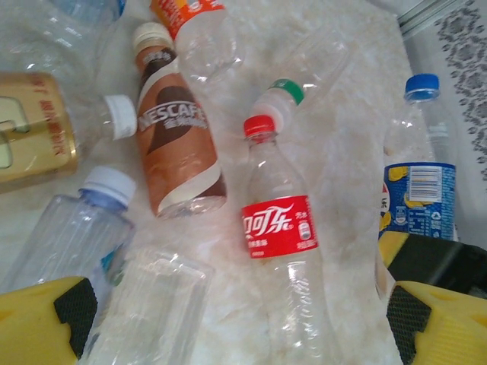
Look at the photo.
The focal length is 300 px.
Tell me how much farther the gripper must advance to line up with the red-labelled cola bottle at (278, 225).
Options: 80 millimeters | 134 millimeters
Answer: 134 millimeters
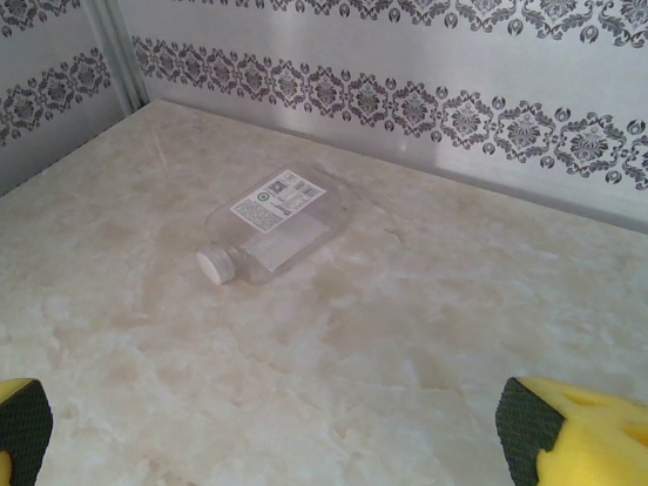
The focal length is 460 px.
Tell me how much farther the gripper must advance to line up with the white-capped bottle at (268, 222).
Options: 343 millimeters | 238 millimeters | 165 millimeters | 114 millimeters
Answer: 343 millimeters
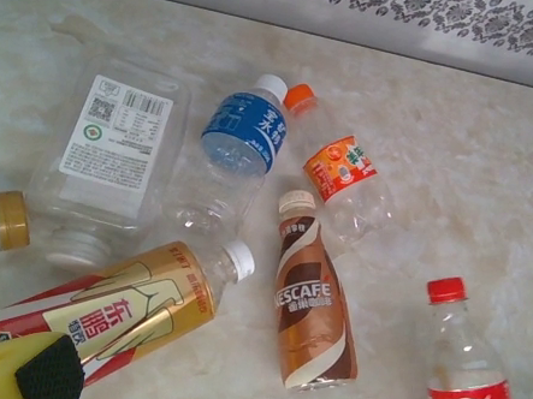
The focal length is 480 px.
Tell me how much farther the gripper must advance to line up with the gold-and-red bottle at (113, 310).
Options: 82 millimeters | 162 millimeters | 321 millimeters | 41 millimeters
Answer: 162 millimeters
